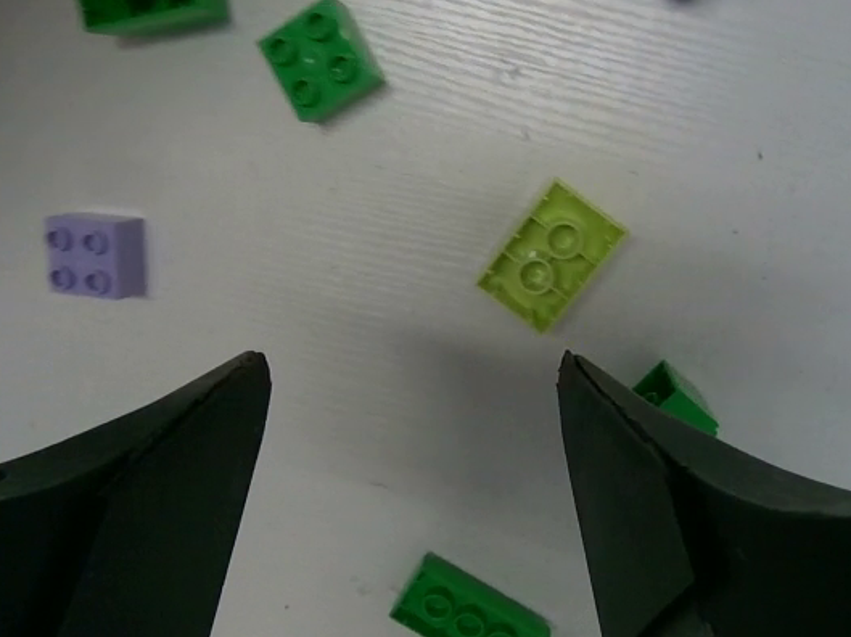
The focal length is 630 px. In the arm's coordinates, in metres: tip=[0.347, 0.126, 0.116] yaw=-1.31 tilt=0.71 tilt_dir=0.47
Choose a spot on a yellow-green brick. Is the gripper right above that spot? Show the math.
Yellow-green brick: pixel (550, 254)
Going straight down, the gripper lands at: (470, 291)
Offset right in the picture ≈ 0.031 m
Offset up in the picture ≈ 0.019 m
Picture right, in the arm's axes = (cos(yaw), sin(yaw)) = (cos(-1.31), sin(-1.31)) = (0.258, -0.966)
Picture up, in the arm's axes = (-sin(yaw), cos(yaw)) = (0.966, 0.258)
Move = offset right × picture right + offset up × picture up = 0.031 × (0.258, -0.966) + 0.019 × (0.966, 0.258) = (0.026, -0.025) m
Goal = tip + move = (0.347, 0.126) + (0.026, -0.025) = (0.373, 0.101) m
Length of the move = √(0.026² + (-0.025)²) = 0.036 m
Lined up (within 0.02 m)? 0.036 ≥ 0.02, so no
